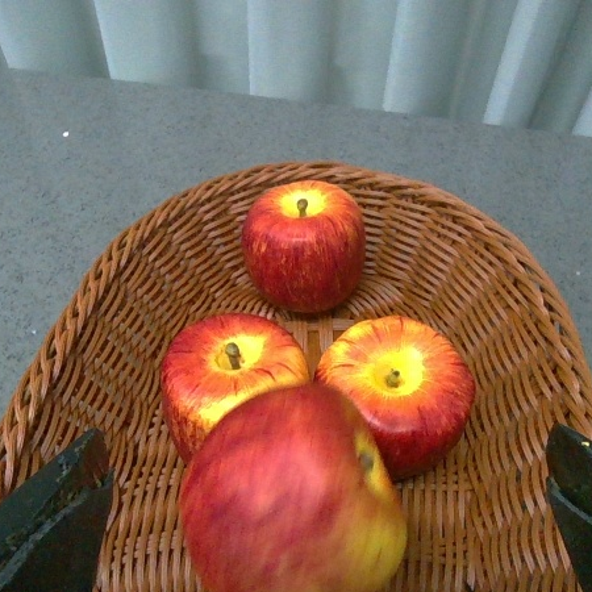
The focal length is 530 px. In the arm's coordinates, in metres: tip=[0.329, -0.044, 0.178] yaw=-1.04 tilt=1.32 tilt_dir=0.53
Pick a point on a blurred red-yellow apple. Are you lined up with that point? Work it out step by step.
Blurred red-yellow apple: pixel (290, 505)
Spot straight below the gripper: (302, 534)
Error right in the picture ≈ -0.003 m
Error up in the picture ≈ 0.006 m
Picture right, in the arm's axes = (cos(yaw), sin(yaw)) = (cos(-1.04), sin(-1.04)) = (0.506, -0.862)
Picture up, in the arm's axes = (-sin(yaw), cos(yaw)) = (0.862, 0.506)
Move = error right · picture right + error up · picture up = -0.003 · (0.506, -0.862) + 0.006 · (0.862, 0.506) = (0.004, 0.006) m
Target = tip + move = (0.329, -0.044) + (0.004, 0.006) = (0.333, -0.038) m
Distance to move = √(0.004² + 0.006²) = 0.007 m
Lined up (within 0.02 m)? 0.007 < 0.02, so yes
